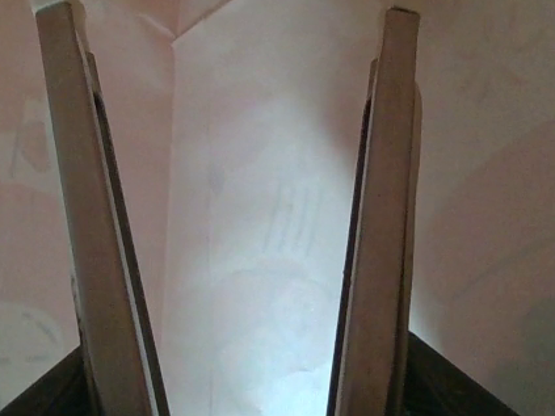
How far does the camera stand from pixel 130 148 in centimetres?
27.3

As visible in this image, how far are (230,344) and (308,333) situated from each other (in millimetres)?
46

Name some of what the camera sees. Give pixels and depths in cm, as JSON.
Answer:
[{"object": "bag", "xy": [249, 196], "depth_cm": 23.2}]

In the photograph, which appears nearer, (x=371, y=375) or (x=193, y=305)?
(x=371, y=375)

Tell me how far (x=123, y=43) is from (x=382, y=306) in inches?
9.09

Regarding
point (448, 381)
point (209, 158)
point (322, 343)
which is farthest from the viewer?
point (209, 158)

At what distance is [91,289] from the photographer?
0.248 ft

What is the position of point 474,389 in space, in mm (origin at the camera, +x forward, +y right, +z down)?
(72, 27, 24)

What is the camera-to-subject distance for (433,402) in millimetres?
74

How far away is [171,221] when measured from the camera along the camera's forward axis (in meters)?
0.261

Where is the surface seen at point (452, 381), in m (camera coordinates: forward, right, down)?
(0.074, 0.024, 0.024)

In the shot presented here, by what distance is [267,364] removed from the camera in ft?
0.771

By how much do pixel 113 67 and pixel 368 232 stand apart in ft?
0.724

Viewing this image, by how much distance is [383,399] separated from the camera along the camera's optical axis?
0.076m

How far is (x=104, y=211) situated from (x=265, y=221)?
14.9 centimetres

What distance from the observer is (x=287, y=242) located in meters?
0.222

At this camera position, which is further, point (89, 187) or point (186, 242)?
point (186, 242)

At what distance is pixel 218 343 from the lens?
25.1 centimetres
